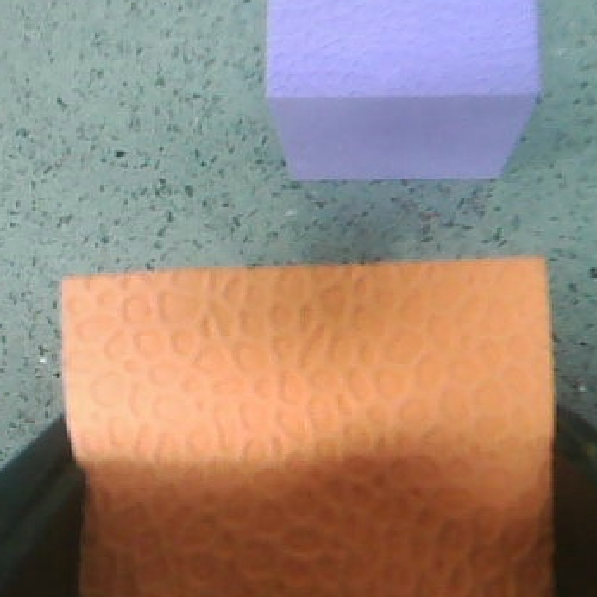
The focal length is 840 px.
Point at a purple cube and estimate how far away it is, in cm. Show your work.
Pixel: (404, 49)
Edge pixels: (270, 37), (537, 37)
Size in pixels = 537 - 270 = 267 px
True size ≈ 5.8 cm
Distance from the camera = focal length × true size / size in pixels = 840 × 5.8 / 267 = 18.2 cm
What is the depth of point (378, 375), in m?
0.103
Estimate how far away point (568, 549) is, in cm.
9.7
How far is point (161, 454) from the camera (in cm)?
10.1
